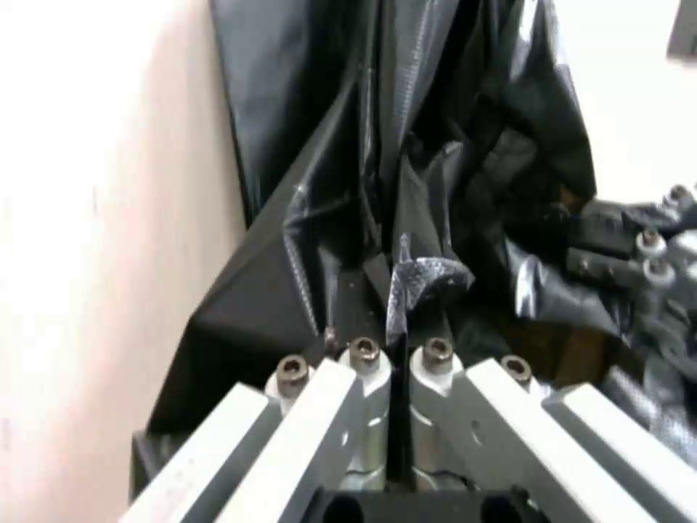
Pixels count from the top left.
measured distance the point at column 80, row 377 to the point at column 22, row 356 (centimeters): 3.2
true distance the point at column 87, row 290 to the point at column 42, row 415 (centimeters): 6.6
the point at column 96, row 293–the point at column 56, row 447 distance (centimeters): 8.3
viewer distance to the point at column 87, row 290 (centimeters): 22.3
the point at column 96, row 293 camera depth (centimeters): 22.6
